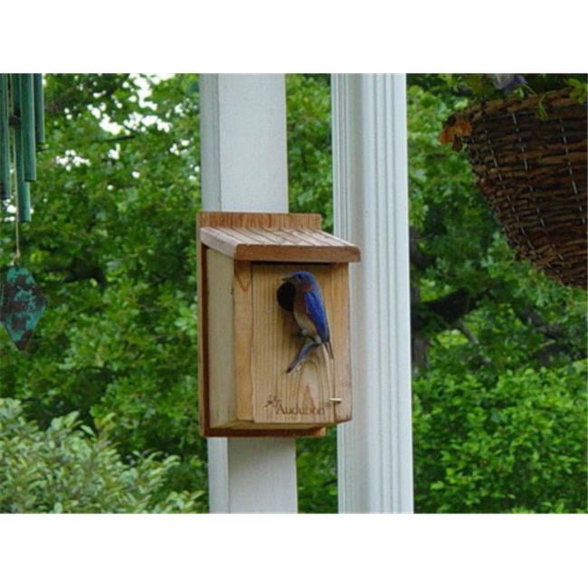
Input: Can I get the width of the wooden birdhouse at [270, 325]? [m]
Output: approx. 0.188 m
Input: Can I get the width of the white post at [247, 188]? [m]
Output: approx. 0.104 m
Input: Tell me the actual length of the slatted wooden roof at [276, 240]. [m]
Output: approx. 0.203 m
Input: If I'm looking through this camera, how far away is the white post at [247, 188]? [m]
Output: approx. 2.649 m
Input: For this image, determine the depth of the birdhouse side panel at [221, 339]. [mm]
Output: approx. 2589 mm
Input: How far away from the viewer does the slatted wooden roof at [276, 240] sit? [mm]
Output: approx. 2562 mm
